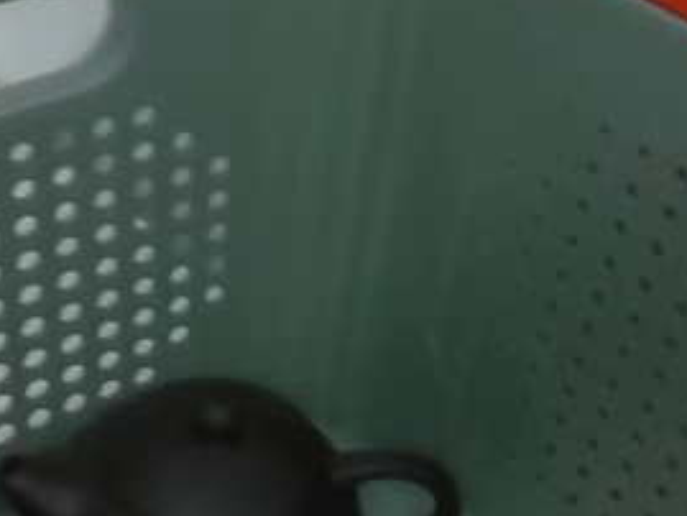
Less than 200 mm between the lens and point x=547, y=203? No
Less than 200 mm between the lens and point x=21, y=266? No
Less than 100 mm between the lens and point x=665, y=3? No
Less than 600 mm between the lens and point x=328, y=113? Yes
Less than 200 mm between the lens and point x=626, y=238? No
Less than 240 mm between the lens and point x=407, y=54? No
